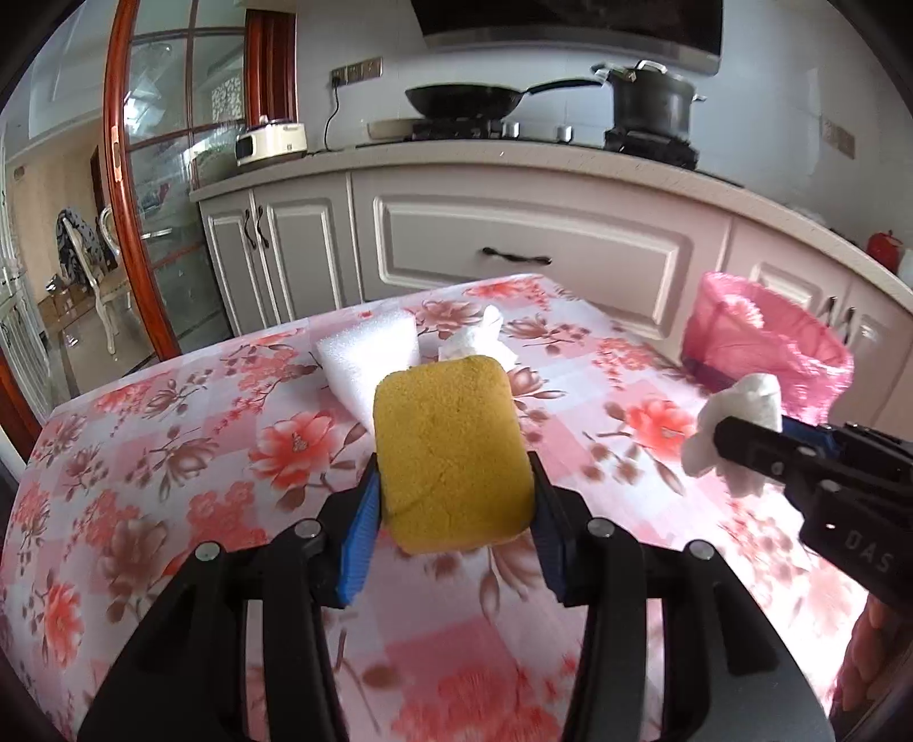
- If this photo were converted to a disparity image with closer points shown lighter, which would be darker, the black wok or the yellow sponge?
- the black wok
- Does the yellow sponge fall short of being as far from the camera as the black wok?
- yes
